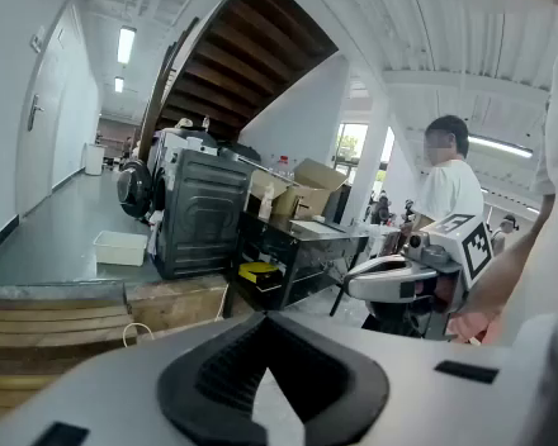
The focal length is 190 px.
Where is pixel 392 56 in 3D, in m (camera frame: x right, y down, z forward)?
(1.401, -1.955, 1.663)

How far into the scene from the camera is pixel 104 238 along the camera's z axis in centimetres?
111.7

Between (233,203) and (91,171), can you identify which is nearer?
(233,203)

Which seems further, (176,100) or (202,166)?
(176,100)

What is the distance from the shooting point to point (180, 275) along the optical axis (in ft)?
3.959

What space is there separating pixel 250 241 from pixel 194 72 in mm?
2057

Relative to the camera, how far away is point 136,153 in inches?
94.30

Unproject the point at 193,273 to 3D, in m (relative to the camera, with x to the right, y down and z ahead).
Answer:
(-0.607, 0.365, 1.273)

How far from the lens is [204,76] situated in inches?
70.52

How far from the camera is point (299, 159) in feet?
7.337

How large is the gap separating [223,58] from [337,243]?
88.00 inches

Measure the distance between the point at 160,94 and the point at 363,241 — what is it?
3093mm

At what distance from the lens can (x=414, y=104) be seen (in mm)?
2379

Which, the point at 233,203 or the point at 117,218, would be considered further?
the point at 117,218

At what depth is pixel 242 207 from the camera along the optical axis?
1372 mm

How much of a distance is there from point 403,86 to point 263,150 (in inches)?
85.13

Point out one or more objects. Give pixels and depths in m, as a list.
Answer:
- front-loading machine (133, 190): 1.262 m
- dark metal cabinet (194, 213): 1.122 m

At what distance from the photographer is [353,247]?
58.52 inches
